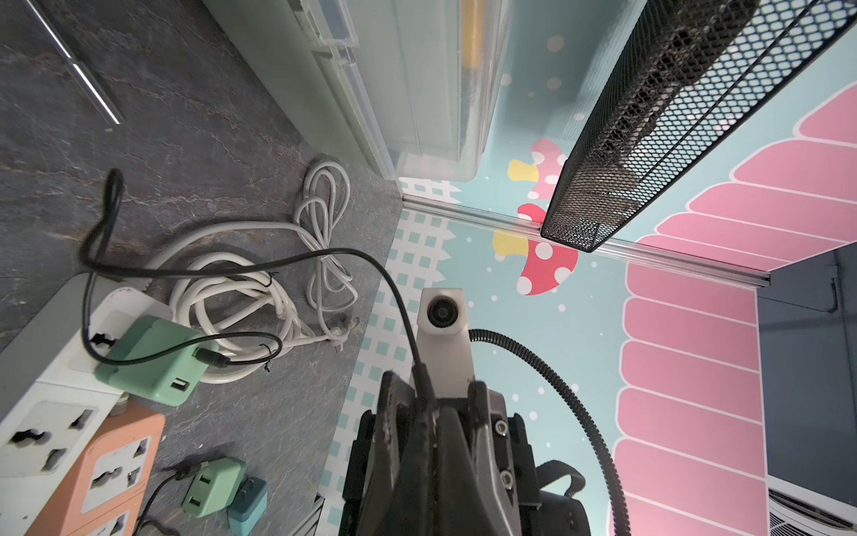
<question>Check whether the green adapter seen at (x=162, y=380) sits less than 3 inches away from the jaw tips.</question>
<answer>no</answer>
